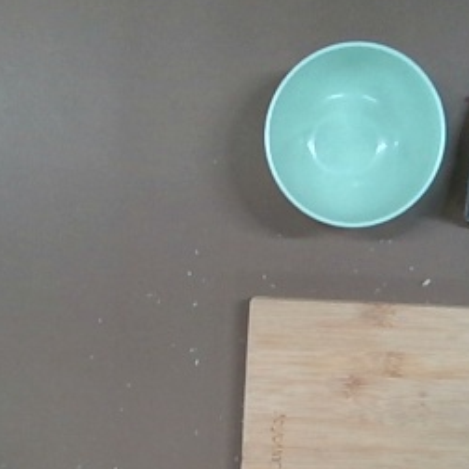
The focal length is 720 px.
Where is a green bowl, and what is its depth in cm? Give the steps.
Location: (358, 123)
Edges: (354, 41), (354, 226)
Size in the image = 226 - 41 = 185 px
Physical size ≈ 12.0 cm
Depth = focal length * physical size / size in the image = 720 * 12.0 / 185 = 46.7 cm
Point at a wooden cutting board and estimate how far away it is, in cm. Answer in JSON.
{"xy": [389, 464], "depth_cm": 55.3}
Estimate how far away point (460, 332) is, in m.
0.53
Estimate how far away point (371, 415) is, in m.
0.55
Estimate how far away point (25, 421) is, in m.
0.57
